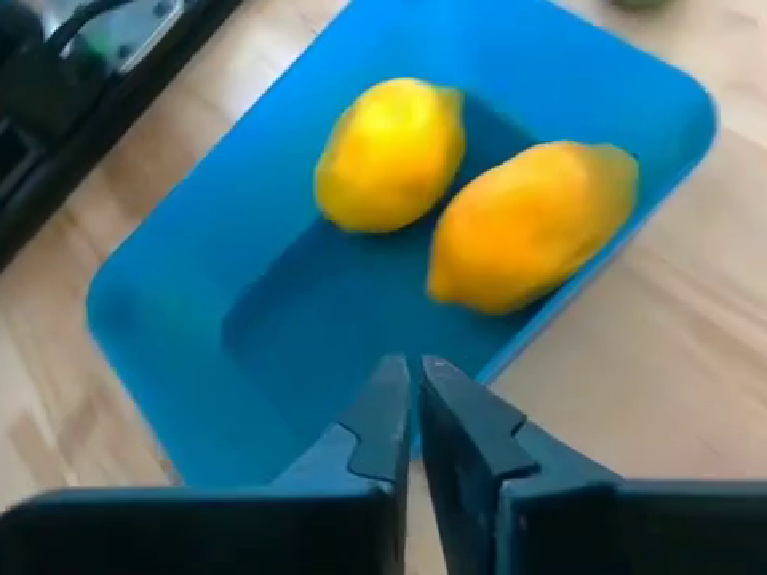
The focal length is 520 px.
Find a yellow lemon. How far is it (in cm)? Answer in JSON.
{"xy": [397, 144], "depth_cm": 18.4}
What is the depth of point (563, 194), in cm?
15.8
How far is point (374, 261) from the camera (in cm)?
22.5
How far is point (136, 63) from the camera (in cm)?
28.0
